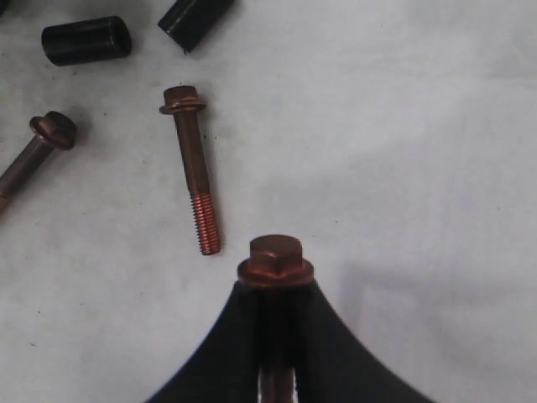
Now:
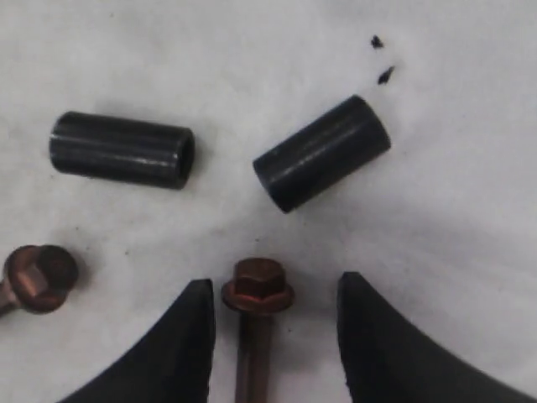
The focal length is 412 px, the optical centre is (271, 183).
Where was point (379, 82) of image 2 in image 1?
out of view
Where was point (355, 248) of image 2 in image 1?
[241, 72]
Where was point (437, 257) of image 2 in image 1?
[293, 63]
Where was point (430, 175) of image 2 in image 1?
[275, 12]
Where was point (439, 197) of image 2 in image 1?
[284, 24]
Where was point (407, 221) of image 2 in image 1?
[268, 45]
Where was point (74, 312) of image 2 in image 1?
[80, 161]
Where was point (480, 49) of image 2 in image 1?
out of view
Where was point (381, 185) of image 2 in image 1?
[247, 27]
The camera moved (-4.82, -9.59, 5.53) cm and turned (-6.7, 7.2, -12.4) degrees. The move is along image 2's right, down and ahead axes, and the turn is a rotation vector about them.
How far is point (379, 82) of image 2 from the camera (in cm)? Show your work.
Match in image 1: out of view, so can't triangulate
Depth ≈ 11.9 cm
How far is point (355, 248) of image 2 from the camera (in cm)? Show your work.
Match in image 1: (241, 72)
Lens distortion: small
Without the rotation = (241, 72) rotated by (6.7, -7.2, 12.4) degrees = (218, 7)
Disparity in y = 7 - 248 = -241 px
Pixels from centre = 7 - 183 = -176 px
Depth = (focal length × move down - pixels from centre × move ahead) / disparity = (412 × (-9.59) - (-176) × 5.53) / (-241) = (-3951.08 - (-973.28)) / (-241) = -2977.8 / (-241) = 12.4 cm
